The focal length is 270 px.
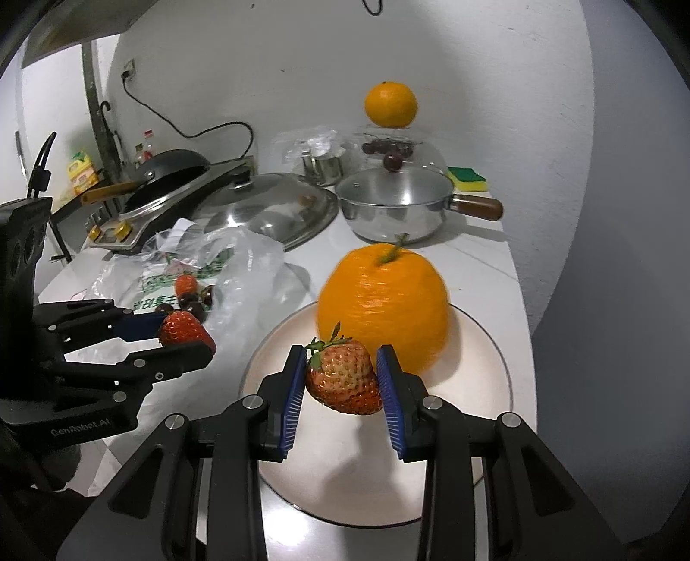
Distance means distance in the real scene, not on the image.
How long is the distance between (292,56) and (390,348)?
0.688m

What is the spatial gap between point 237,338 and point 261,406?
0.485ft

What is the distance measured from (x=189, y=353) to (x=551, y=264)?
79.2 centimetres

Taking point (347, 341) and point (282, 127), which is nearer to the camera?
point (347, 341)

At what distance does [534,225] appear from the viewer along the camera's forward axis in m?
0.523

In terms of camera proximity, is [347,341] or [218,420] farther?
[347,341]

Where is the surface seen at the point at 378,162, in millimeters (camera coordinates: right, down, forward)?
(70, -229, 466)

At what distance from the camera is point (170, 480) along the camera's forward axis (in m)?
0.041

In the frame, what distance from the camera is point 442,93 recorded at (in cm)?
42.9

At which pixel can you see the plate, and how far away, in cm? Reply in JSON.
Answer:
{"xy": [487, 389], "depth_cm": 15.2}

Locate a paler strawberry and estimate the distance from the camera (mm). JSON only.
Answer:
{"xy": [345, 380], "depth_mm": 104}

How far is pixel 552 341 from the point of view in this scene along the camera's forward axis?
0.381 metres

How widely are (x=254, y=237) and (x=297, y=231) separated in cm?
12.7

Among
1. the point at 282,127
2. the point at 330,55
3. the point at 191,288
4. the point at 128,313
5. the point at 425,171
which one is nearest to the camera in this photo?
the point at 128,313

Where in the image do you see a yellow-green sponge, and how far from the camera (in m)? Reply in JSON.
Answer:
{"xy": [468, 178], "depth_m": 0.464}

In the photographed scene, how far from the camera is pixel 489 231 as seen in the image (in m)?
0.346

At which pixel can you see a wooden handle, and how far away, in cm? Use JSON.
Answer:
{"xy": [479, 207], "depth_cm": 29.0}

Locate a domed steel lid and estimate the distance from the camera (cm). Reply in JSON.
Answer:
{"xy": [268, 207], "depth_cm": 38.0}

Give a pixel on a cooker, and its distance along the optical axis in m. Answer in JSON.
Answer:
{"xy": [168, 173], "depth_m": 0.533}

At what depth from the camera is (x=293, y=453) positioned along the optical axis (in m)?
0.148

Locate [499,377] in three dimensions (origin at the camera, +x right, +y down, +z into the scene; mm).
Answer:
(107, 64, 149)

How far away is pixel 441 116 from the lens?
464mm

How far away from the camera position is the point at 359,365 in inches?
4.30
